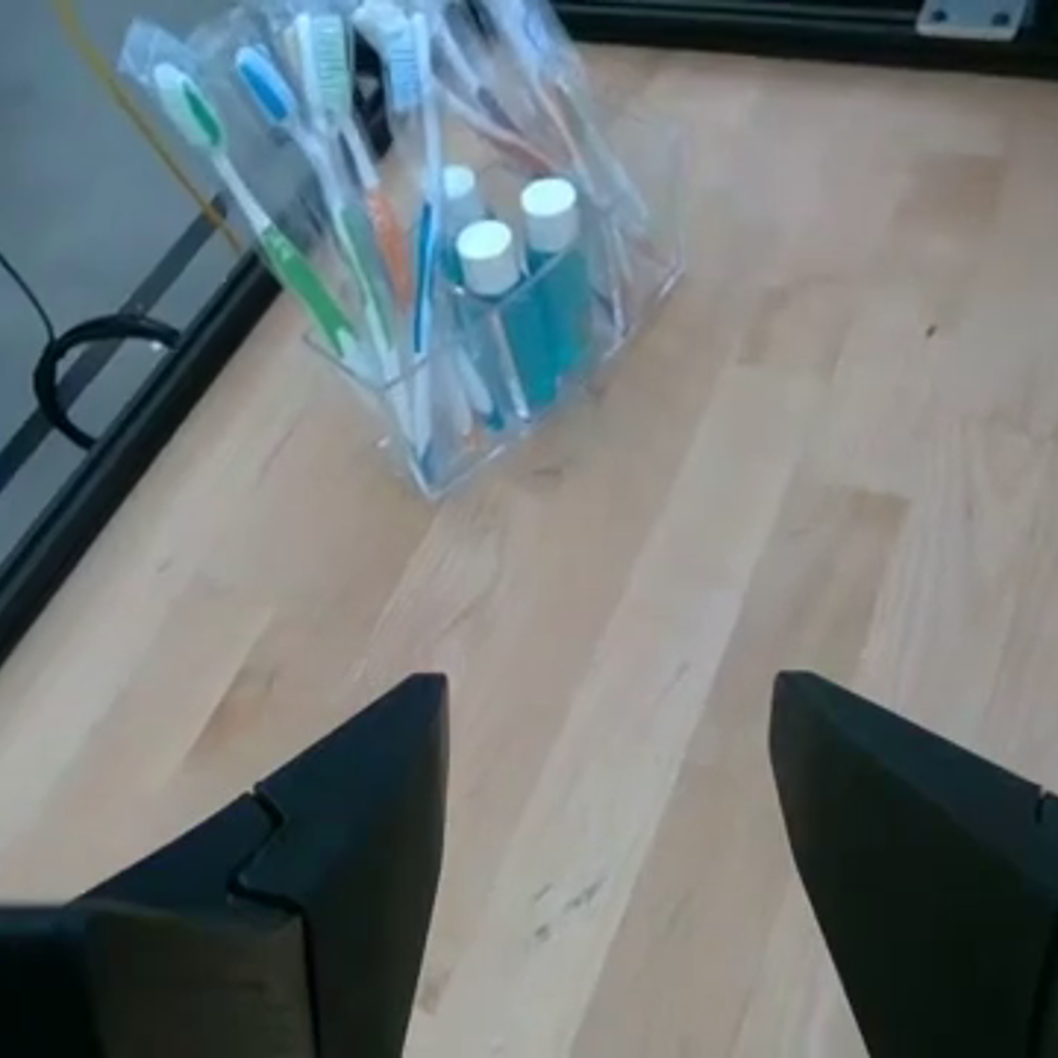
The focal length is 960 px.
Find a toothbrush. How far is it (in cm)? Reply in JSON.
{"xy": [186, 104], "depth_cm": 32.5}
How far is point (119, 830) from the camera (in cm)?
37.8
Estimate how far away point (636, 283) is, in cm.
45.5
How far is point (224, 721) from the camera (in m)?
0.395
